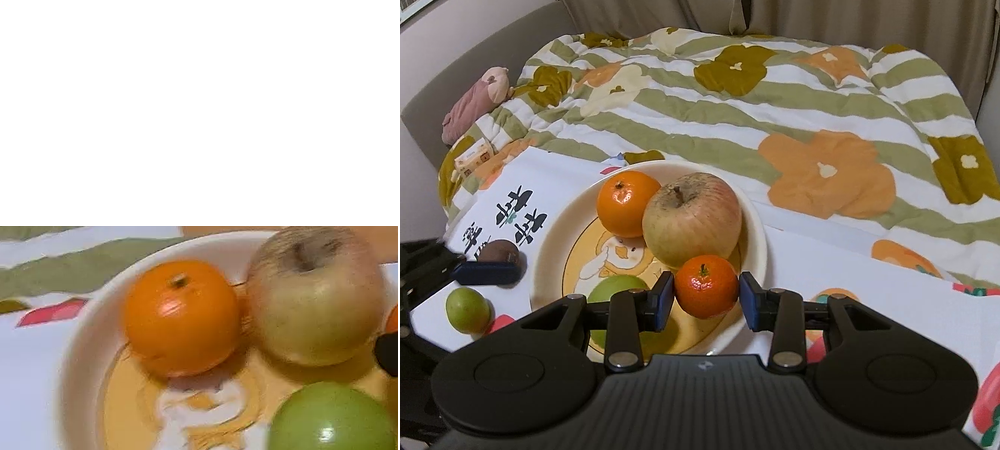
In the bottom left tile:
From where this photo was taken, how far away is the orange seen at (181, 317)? 22.4 cm
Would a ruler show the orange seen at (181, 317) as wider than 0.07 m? no
